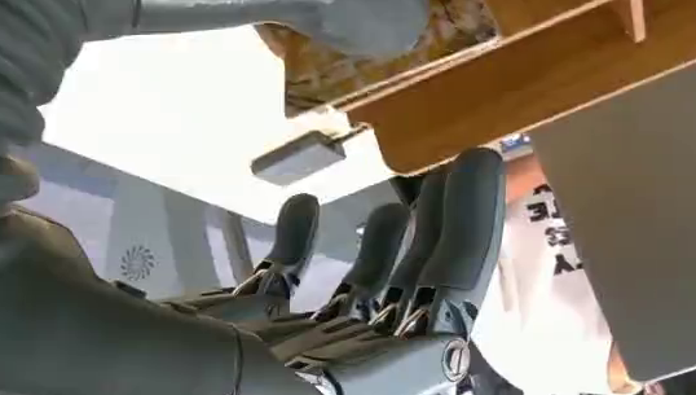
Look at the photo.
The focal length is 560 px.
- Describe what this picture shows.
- A dark grey robot hand with jointed fingers reaches into view near a brown wooden surface, with a bright white area behind it and a person in a light shirt with dark lettering on the right.
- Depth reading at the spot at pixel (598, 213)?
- 0.319 m
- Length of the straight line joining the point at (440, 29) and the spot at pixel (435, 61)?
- 0.011 m
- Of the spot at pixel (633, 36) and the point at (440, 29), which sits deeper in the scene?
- The spot at pixel (633, 36)
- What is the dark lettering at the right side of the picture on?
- A light-coloured shirt
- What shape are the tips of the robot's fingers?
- Rounded and elongated
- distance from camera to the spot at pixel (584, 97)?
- 0.185 m
